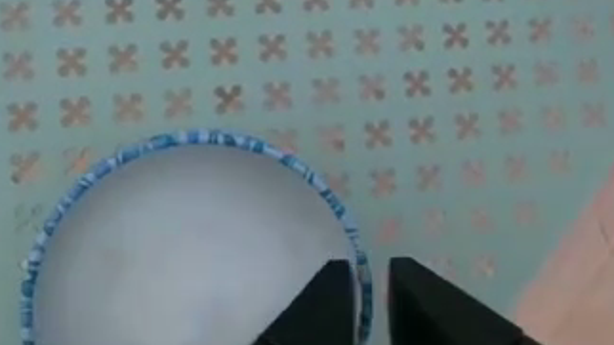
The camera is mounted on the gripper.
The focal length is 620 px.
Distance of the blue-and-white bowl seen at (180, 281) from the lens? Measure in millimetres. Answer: 133 millimetres
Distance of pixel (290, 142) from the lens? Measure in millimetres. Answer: 140 millimetres
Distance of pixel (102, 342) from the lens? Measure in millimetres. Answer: 130 millimetres
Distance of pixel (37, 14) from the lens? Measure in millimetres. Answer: 134 millimetres
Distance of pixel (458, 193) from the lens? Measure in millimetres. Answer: 146 millimetres
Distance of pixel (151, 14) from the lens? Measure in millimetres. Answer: 138 millimetres
